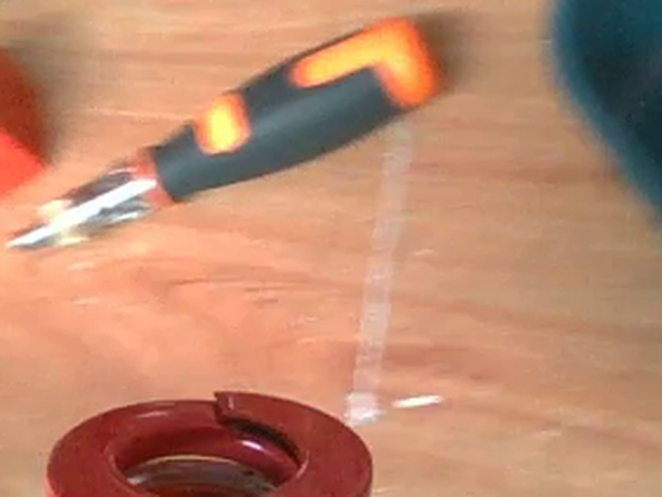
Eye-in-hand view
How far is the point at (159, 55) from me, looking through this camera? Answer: approximately 417 mm
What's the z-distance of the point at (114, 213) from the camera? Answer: approximately 368 mm
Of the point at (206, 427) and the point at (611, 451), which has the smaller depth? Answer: the point at (206, 427)
